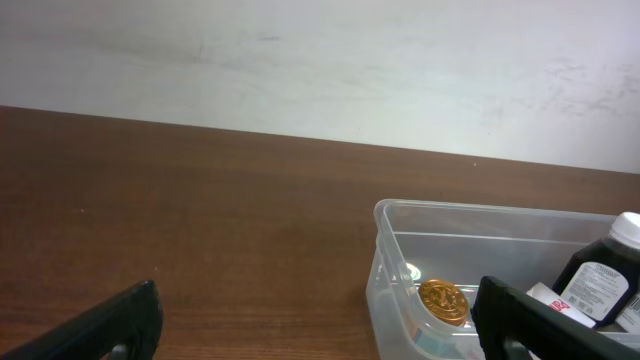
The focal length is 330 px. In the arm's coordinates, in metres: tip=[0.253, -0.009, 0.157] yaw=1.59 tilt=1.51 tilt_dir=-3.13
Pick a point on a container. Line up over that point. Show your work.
Container: pixel (456, 243)
Going straight down, the gripper lands: below the image
Offset right in the image ≈ 0.143 m
Offset up in the image ≈ 0.168 m
Image right, in the arm's axes = (cos(yaw), sin(yaw)) = (cos(1.59), sin(1.59)) = (-0.019, 1.000)
Image up, in the arm's axes = (-sin(yaw), cos(yaw)) = (-1.000, -0.019)
Move = offset right × image right + offset up × image up = 0.143 × (-0.019, 1.000) + 0.168 × (-1.000, -0.019) = (-0.171, 0.140) m
New position = tip + move = (0.253, -0.009) + (-0.171, 0.140) = (0.082, 0.131) m
Distance to move = √((-0.171)² + 0.140²) = 0.221 m
Lined up to begin with (within 0.02 m)? 0.221 ≥ 0.02, so no
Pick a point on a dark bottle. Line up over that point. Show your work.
Dark bottle: pixel (596, 283)
Going straight down, the gripper lands: below the image
Offset right in the image ≈ 0.277 m
Offset up in the image ≈ 0.148 m
Image right, in the arm's axes = (cos(yaw), sin(yaw)) = (cos(1.59), sin(1.59)) = (-0.019, 1.000)
Image up, in the arm's axes = (-sin(yaw), cos(yaw)) = (-1.000, -0.019)
Move = offset right × image right + offset up × image up = 0.277 × (-0.019, 1.000) + 0.148 × (-1.000, -0.019) = (-0.153, 0.274) m
New position = tip + move = (0.253, -0.009) + (-0.153, 0.274) = (0.100, 0.265) m
Distance to move = √((-0.153)² + 0.274²) = 0.314 m
Lined up to begin with (within 0.02 m)? 0.314 ≥ 0.02, so no
